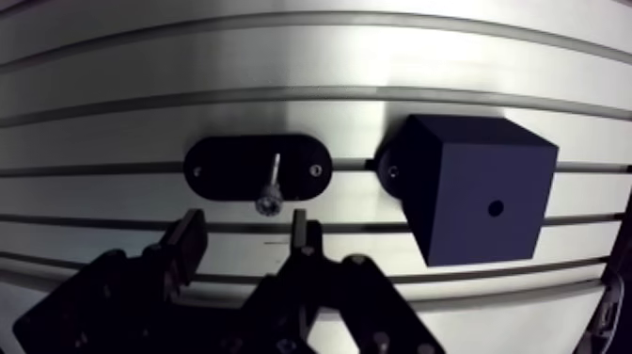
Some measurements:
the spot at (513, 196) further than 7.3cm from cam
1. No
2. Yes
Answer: 2
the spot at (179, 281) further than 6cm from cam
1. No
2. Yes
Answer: 2
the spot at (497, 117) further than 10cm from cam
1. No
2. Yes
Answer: 2
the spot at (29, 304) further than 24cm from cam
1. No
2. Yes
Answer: 2
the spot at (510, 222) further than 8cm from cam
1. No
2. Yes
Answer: 2
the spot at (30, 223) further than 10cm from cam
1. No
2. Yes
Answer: 2
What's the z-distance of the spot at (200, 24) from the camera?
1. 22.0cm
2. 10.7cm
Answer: 1
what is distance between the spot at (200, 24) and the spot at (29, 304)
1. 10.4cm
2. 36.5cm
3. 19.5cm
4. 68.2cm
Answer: 2
